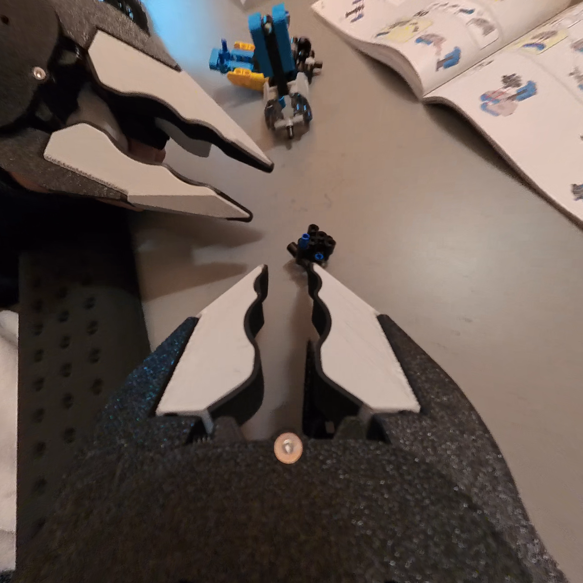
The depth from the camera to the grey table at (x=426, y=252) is 16 centimeters.
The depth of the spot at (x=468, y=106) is 17 centimeters.
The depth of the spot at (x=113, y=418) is 6 centimeters.
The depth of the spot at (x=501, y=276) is 15 centimeters.
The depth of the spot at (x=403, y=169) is 18 centimeters.
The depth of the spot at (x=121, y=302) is 19 centimeters.
